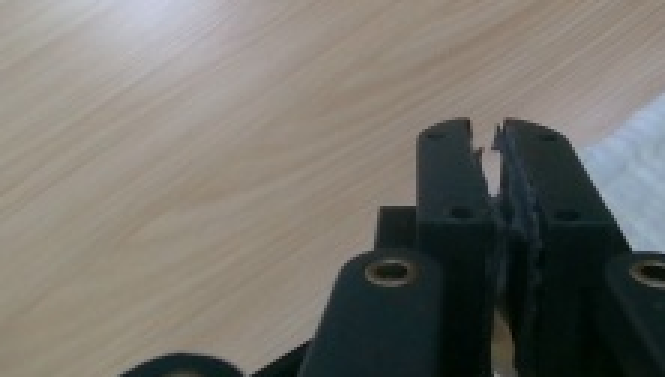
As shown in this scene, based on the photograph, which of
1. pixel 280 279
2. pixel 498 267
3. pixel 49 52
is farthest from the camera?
pixel 49 52

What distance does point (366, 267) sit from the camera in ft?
0.266

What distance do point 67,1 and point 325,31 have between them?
4.46 inches

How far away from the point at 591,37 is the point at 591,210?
0.533ft

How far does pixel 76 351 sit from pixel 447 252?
15.7 centimetres

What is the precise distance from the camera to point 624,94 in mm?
209

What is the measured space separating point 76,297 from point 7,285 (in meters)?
0.025

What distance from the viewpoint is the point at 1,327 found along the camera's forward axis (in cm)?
21.7

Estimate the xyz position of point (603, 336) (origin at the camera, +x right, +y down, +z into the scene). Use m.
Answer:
(0.032, 0.018, 0.073)

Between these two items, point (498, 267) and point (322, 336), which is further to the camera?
point (498, 267)

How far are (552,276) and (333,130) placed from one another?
0.152 m

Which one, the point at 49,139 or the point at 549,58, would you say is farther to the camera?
the point at 49,139

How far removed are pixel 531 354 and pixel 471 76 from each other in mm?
156

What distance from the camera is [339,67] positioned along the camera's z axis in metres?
0.241

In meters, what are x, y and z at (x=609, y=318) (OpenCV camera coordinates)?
(0.032, 0.015, 0.071)

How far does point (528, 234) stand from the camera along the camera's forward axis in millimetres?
89

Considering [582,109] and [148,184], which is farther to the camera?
[148,184]

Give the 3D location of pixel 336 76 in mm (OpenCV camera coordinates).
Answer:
(3, -41, 239)

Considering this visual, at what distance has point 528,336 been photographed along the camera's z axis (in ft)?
0.281

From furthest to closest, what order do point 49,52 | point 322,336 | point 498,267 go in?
point 49,52 → point 498,267 → point 322,336

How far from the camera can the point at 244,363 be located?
19.3cm

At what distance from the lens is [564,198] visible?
0.087 m

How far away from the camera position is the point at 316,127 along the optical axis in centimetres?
23.0
